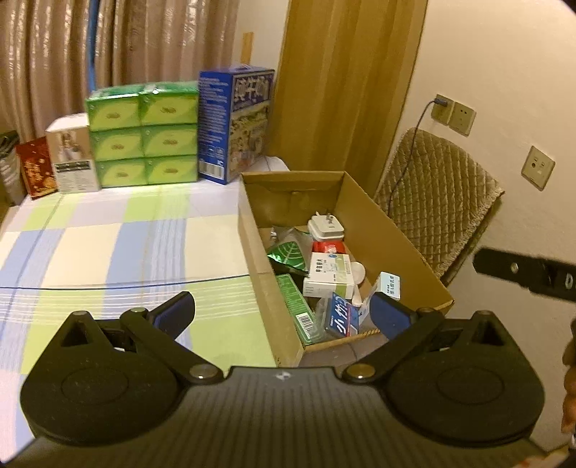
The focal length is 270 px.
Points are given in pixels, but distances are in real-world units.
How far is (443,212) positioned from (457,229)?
7.2cm

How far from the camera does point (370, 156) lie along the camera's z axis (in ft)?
3.126

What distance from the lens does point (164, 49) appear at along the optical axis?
3.524ft

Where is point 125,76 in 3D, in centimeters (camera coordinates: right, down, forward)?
(-84.2, -81.7, 108.7)

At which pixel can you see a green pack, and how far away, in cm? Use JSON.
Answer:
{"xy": [297, 302], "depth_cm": 34.0}

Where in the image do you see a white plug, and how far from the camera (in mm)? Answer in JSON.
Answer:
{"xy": [326, 228], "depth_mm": 517}

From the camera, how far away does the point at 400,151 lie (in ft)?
2.717

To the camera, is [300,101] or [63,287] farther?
[300,101]

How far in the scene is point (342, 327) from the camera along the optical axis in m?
0.286

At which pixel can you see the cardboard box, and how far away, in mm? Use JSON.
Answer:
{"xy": [396, 236], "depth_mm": 382}

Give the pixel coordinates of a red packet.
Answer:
[329, 247]

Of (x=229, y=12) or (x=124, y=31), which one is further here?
(x=229, y=12)

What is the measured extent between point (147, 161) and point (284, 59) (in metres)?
0.448

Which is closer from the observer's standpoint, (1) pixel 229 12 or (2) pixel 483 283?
(2) pixel 483 283

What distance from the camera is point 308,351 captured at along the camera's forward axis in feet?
0.714

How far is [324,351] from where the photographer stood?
0.228 m

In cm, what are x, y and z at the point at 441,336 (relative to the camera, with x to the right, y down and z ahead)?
(5.8, 3.9, 8.0)

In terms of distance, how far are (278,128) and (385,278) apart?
59.9 centimetres

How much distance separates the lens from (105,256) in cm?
41.5

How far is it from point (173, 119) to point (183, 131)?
0.122 ft

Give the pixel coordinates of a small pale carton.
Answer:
[387, 286]

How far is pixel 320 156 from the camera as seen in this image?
2.876 ft

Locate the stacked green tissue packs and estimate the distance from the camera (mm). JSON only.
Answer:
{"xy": [142, 137], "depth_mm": 520}
